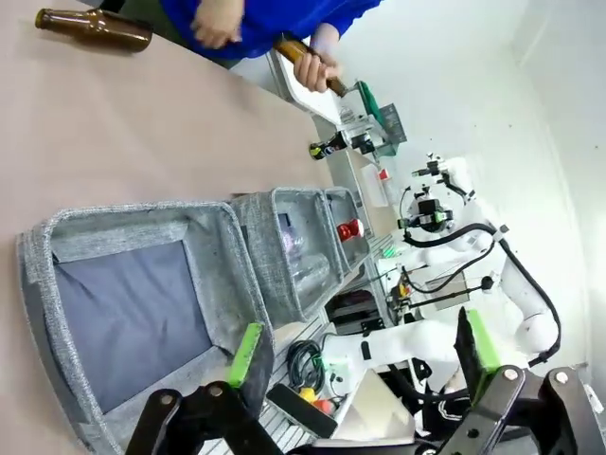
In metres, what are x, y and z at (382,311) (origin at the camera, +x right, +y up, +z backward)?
(0.488, -0.487, -2.054)

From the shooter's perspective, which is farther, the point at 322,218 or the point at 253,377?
the point at 322,218

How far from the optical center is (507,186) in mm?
3037

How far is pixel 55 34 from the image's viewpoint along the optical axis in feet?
1.007

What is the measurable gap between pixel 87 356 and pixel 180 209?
200 millimetres

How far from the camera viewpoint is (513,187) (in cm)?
301.0

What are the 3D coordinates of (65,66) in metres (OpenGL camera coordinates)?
(-0.301, 0.210, -0.324)

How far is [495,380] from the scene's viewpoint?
82 millimetres

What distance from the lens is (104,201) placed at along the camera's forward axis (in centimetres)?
35.9

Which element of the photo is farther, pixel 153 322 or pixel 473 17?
pixel 473 17

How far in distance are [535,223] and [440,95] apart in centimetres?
167.1

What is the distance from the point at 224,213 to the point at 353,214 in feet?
2.249

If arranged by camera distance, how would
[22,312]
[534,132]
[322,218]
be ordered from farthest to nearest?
[534,132] → [322,218] → [22,312]

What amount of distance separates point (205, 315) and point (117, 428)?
0.210 metres

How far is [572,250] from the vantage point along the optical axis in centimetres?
273.5

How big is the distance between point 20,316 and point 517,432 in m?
0.766

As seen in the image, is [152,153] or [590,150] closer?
[152,153]

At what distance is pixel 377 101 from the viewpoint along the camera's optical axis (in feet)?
11.713

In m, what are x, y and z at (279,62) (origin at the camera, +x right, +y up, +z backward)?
(-0.083, 0.603, -1.113)

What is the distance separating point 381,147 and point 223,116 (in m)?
2.202

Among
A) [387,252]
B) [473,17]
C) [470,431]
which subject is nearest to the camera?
[470,431]

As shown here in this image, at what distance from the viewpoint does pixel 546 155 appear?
111.81 inches

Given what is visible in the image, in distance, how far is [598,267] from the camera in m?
2.478
